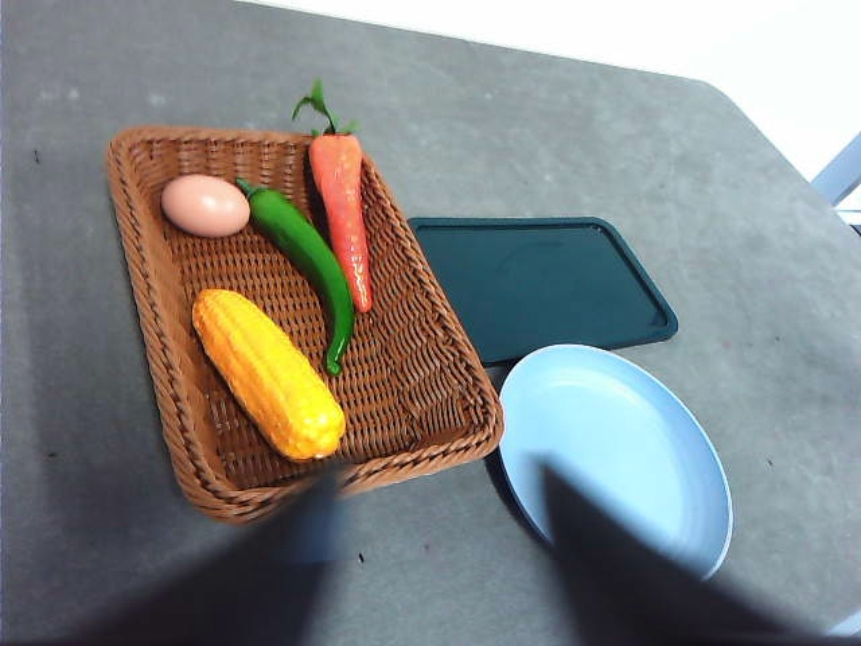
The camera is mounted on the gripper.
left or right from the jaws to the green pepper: left
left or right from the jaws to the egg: left
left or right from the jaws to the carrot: left
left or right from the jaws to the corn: left
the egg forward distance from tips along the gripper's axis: 33.2 cm
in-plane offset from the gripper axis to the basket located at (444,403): right by 0.2 cm, then down by 12.6 cm
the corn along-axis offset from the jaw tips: 21.8 cm
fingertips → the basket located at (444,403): 29.5 cm
